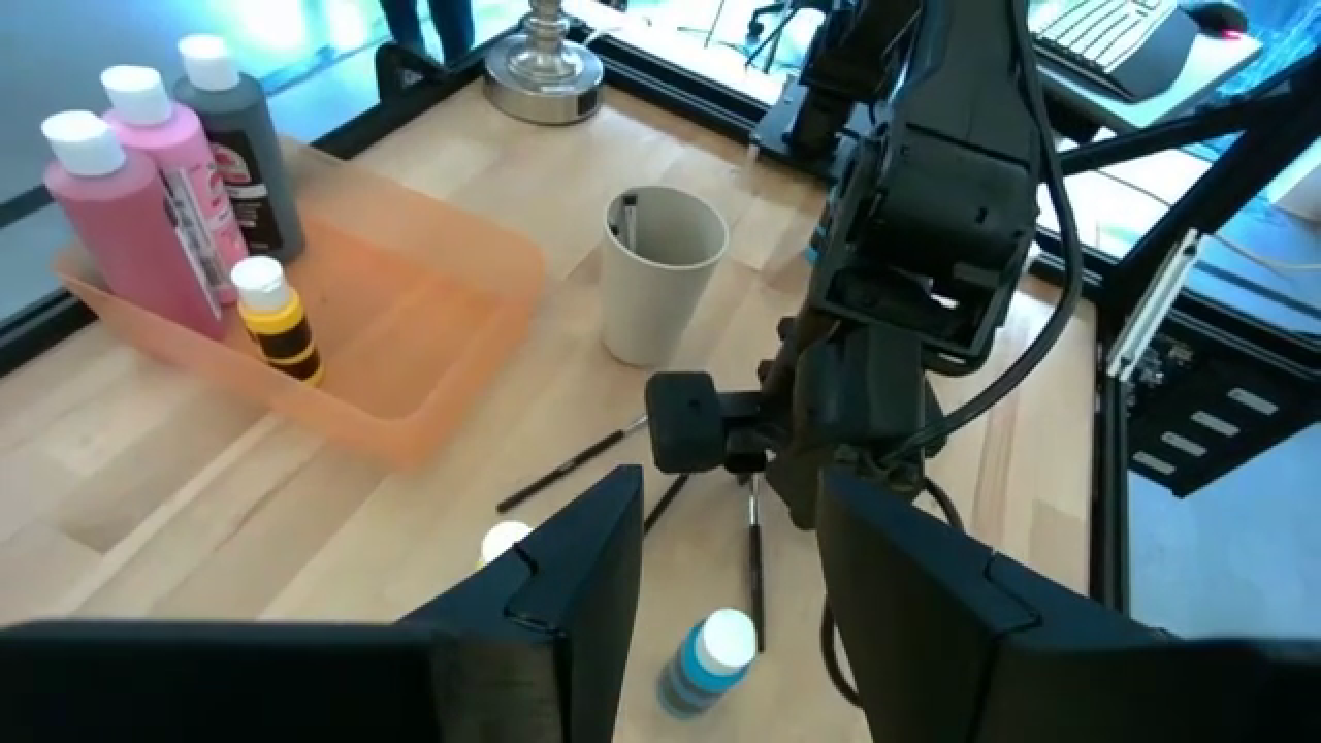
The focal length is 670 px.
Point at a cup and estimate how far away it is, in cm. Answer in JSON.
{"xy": [657, 306], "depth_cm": 46.2}
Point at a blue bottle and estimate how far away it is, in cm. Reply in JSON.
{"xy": [704, 671], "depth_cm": 31.8}
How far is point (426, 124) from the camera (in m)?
0.668
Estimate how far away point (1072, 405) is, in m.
0.606
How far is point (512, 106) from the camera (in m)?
0.698
